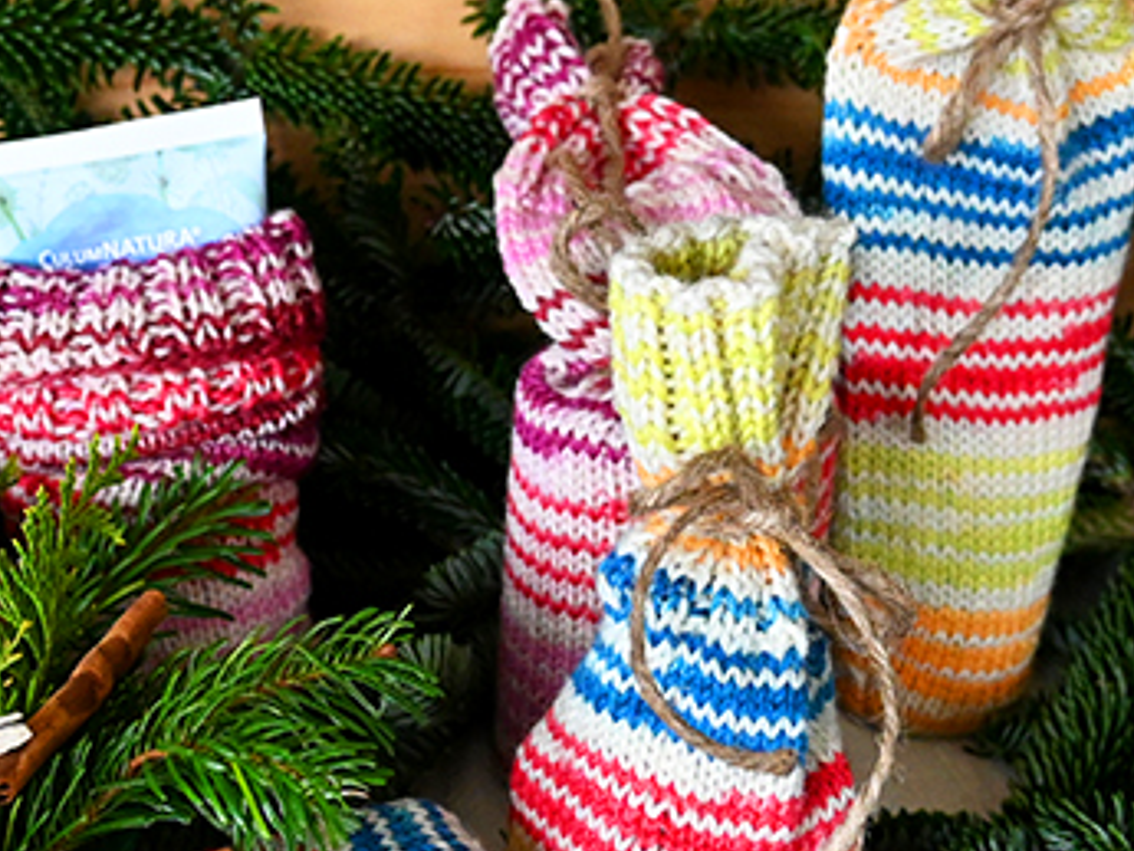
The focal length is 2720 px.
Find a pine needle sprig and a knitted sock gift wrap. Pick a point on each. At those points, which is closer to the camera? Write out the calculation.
Pine needle sprig: at (238, 747), depth ≈ 66.6 cm
Knitted sock gift wrap: at (994, 182), depth ≈ 78.4 cm
Comparison: 66.6 < 78.4
Closer to the camera: pine needle sprig
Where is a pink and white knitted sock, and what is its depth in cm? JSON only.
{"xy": [576, 353], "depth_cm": 75.9}
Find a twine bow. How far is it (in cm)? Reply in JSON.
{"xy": [991, 54], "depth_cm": 76.5}
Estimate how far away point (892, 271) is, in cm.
80.2
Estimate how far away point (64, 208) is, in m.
0.797
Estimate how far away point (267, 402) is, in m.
0.799
